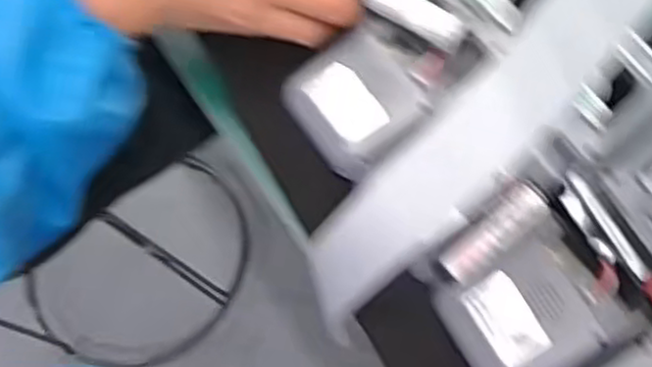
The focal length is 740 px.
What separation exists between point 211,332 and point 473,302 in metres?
0.870

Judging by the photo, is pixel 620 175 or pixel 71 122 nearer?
pixel 620 175

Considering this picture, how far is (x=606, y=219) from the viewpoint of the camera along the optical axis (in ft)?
1.156

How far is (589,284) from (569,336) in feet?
0.098

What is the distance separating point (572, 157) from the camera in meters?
0.376

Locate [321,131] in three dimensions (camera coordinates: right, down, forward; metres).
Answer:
(-0.002, -0.030, 0.417)

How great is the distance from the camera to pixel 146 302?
1.264 m

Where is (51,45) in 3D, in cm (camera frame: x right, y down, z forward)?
(-13.7, -7.0, 39.6)

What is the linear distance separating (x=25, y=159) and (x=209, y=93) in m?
0.110

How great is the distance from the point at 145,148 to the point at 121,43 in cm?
33.5

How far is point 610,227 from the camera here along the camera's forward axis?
35.1cm

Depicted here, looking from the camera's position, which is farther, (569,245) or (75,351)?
(75,351)

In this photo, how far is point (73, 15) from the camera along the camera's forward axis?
0.399 m

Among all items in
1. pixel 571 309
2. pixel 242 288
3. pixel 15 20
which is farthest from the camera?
pixel 242 288

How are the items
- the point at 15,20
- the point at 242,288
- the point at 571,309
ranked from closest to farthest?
the point at 571,309 < the point at 15,20 < the point at 242,288

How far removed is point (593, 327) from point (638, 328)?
0.074ft

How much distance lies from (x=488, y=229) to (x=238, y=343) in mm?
872

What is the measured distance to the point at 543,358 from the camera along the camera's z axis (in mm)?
355

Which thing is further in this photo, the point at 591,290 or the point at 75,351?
the point at 75,351

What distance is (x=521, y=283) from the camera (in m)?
0.361

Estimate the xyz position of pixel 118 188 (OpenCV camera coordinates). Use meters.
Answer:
(-0.197, 0.005, 0.746)

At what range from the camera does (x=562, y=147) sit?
38.0 cm

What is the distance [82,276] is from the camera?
1.237m
